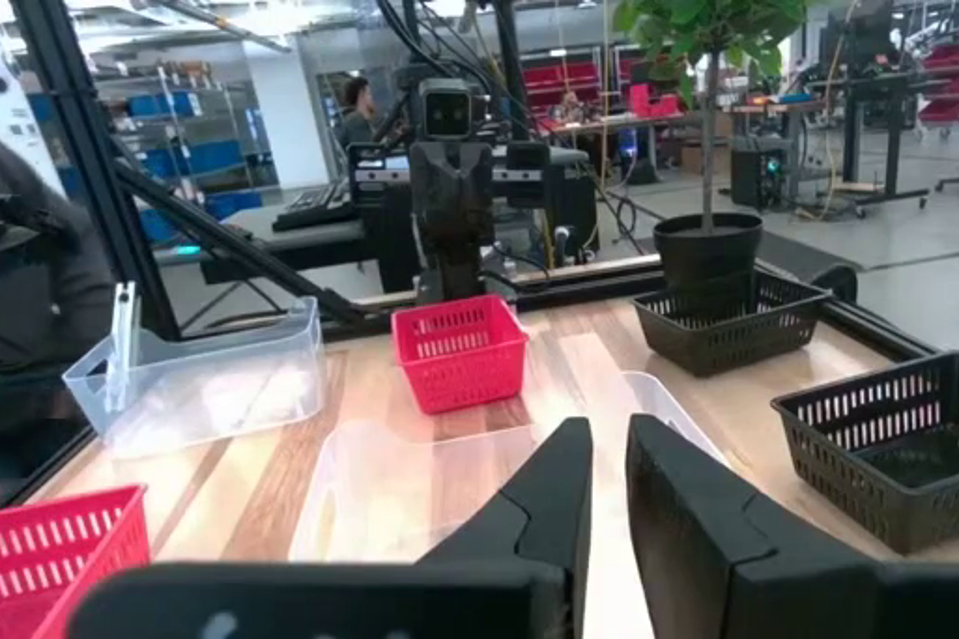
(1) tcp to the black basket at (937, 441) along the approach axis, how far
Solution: That'd be 26cm.
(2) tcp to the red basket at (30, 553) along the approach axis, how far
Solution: That'd be 20cm.
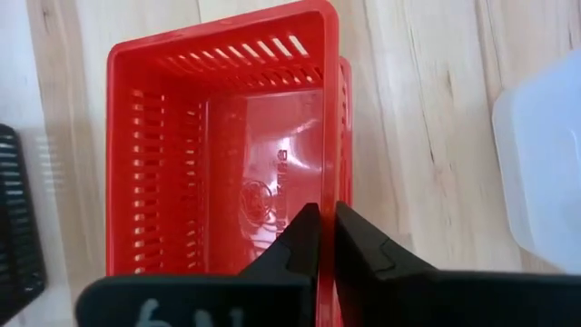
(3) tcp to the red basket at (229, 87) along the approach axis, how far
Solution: That'd be 7cm.
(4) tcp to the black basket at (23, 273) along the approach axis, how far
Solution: That'd be 7cm.
